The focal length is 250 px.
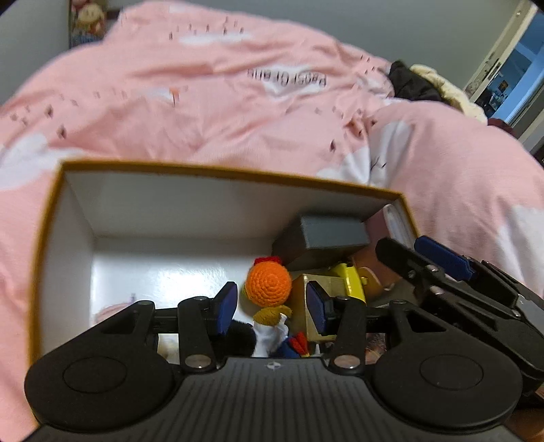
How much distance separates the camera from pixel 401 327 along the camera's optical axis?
0.07 metres

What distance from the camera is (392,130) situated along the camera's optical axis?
30.4 cm

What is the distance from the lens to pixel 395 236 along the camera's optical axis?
22.2 cm

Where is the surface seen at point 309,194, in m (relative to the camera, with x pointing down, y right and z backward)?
(-0.027, 0.030, -0.203)

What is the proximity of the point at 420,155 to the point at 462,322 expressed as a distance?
0.729 ft

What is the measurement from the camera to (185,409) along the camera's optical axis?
0.04 m

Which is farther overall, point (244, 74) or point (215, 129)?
point (244, 74)

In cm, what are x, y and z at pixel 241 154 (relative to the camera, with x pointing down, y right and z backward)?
(-8.1, -3.5, -27.2)

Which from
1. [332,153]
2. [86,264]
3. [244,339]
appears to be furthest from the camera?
[332,153]

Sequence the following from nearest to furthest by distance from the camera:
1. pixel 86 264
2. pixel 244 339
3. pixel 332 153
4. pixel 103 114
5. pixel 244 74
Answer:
pixel 244 339
pixel 86 264
pixel 103 114
pixel 332 153
pixel 244 74

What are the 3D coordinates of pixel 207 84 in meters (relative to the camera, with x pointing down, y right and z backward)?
(-0.245, -0.112, -0.377)

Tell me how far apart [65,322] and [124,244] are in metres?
0.11

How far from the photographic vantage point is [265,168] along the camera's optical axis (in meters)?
0.28

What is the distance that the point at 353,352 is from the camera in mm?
64

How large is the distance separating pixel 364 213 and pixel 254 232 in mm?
114

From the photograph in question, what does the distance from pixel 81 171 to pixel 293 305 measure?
0.20 m

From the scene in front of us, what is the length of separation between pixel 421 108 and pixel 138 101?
375mm

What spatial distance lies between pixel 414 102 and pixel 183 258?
38.9 centimetres

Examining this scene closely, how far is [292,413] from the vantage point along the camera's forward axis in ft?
0.14

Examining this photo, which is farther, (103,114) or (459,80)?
(459,80)

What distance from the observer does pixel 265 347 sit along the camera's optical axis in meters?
0.18

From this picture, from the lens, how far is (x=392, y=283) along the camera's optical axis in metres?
0.22

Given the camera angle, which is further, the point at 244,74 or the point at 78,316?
the point at 244,74
